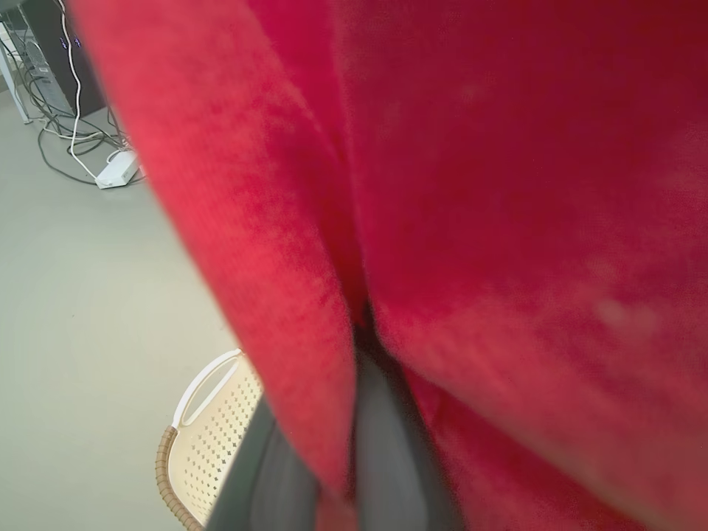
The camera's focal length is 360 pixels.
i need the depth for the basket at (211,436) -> roughly 0.456 meters
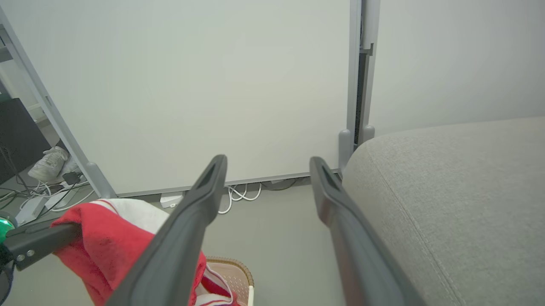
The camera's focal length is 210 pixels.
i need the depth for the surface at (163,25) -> roughly 0.547 meters
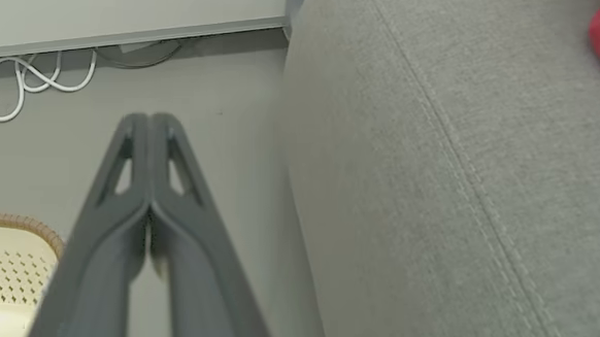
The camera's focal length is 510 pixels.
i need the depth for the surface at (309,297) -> roughly 0.590 meters
